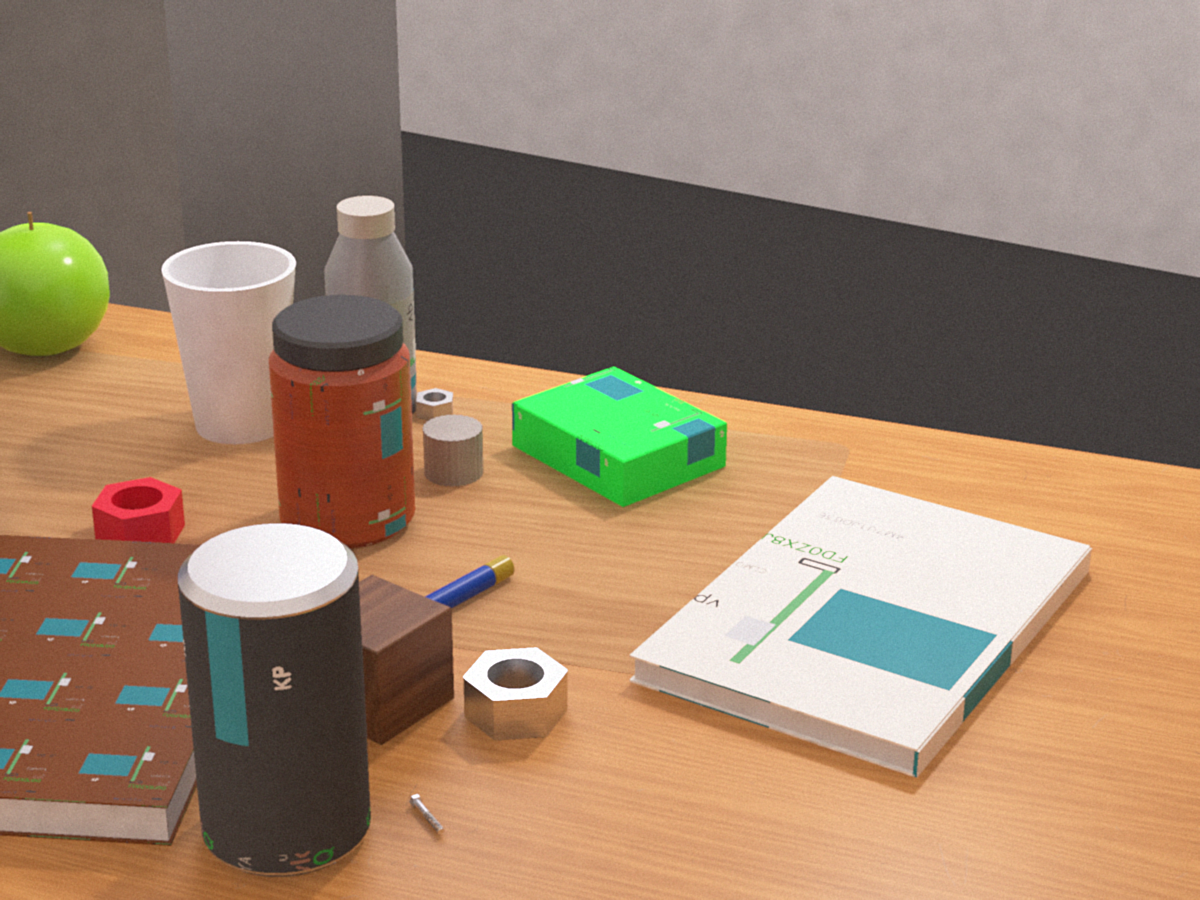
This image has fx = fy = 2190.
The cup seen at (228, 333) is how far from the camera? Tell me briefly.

The distance between the lens and the cup seen at (228, 333) is 112.9 centimetres.

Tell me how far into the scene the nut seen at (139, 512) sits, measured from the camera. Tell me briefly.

In camera coordinates, the nut seen at (139, 512) has a depth of 105.4 centimetres.

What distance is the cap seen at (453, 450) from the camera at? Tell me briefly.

The cap seen at (453, 450) is at a depth of 111.5 centimetres.

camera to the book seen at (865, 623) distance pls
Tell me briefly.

The camera sees the book seen at (865, 623) at a depth of 97.9 centimetres.

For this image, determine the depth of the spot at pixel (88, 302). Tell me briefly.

The spot at pixel (88, 302) has a depth from the camera of 124.2 centimetres.

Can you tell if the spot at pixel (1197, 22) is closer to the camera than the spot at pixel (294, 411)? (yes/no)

No

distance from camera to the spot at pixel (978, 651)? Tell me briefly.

The estimated depth of the spot at pixel (978, 651) from the camera is 95.8 centimetres.

